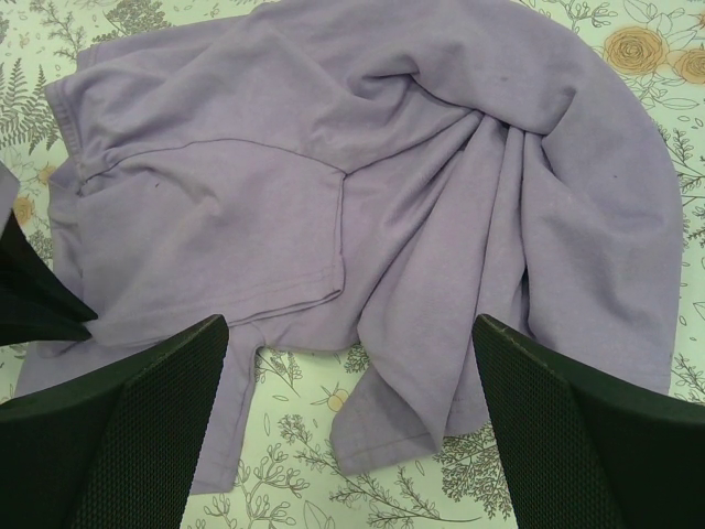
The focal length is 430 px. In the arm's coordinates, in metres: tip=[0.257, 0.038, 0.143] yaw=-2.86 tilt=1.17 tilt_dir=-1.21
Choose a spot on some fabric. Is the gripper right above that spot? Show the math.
Fabric: at (483, 173)
Going straight down, the gripper lands at: (383, 353)
Gap right in the image ≈ 0.063 m
Gap up in the image ≈ 0.110 m
Image right, in the arm's axes = (cos(yaw), sin(yaw)) = (cos(-2.86), sin(-2.86)) = (-0.961, -0.278)
Image up, in the arm's axes = (-sin(yaw), cos(yaw)) = (0.278, -0.961)
Move = gap right × image right + gap up × image up = 0.063 × (-0.961, -0.278) + 0.110 × (0.278, -0.961) = (-0.030, -0.123) m
New position = tip + move = (0.257, 0.038) + (-0.030, -0.123) = (0.227, -0.085) m
Distance to move = √((-0.030)² + (-0.123)²) = 0.127 m
Lined up (within 0.02 m)? 0.127 ≥ 0.02, so no
